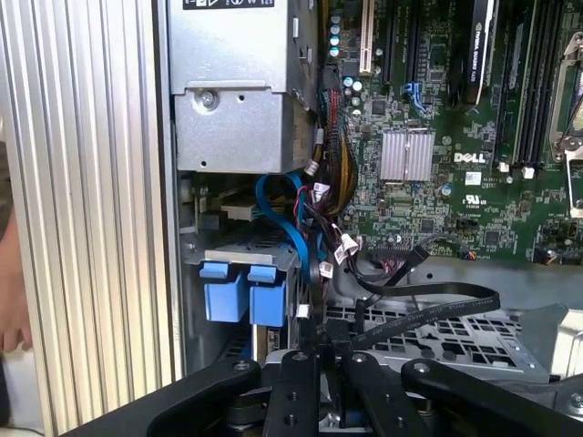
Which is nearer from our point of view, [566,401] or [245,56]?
[245,56]

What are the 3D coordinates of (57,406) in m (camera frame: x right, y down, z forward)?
(-0.310, 0.243, 0.470)

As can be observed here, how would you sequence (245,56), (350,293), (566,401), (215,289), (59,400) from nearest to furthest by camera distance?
(245,56) < (215,289) < (566,401) < (350,293) < (59,400)

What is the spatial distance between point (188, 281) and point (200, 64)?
134 mm

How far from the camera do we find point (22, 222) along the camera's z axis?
422 mm

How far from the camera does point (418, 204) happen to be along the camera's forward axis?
0.33 meters

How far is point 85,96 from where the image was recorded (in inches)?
15.10

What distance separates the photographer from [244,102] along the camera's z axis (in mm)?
196

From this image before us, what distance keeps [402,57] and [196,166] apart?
210 millimetres

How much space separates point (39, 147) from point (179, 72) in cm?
30.2

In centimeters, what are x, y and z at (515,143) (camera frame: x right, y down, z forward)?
(17.5, -6.2, 27.9)

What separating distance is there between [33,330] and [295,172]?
1.366 feet

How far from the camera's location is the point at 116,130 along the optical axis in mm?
386

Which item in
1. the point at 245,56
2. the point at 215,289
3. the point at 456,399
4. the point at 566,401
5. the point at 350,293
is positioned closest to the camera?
the point at 456,399

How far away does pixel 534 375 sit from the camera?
0.26 m

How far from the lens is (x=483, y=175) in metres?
0.32

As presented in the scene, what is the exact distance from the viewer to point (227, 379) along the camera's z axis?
0.10 metres

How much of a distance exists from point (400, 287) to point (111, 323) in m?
0.34

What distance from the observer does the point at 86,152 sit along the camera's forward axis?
0.40 meters

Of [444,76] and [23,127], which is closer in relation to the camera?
[444,76]

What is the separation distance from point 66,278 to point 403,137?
41.2 cm

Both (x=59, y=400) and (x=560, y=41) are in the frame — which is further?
(x=59, y=400)

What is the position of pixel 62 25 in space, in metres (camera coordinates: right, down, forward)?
(-0.241, -0.207, 0.374)
